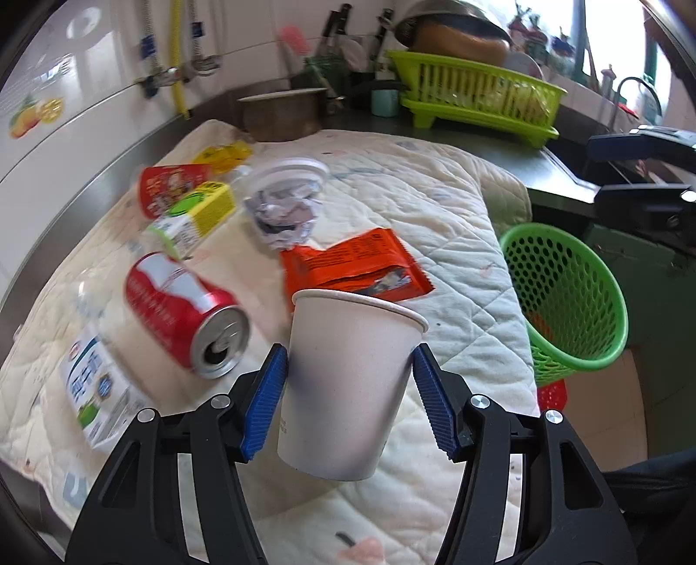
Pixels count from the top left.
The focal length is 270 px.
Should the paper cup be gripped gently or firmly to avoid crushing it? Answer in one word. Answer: gently
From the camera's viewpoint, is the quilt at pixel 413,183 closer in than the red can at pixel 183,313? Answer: no
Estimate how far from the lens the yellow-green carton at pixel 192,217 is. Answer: 0.243 meters
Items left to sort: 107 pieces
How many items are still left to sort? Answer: There are 107 pieces left to sort.
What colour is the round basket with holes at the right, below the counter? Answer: bright green
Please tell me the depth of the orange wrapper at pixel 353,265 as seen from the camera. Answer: 0.200 meters
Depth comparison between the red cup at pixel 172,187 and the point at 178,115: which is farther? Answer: the point at 178,115
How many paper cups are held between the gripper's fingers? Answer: one
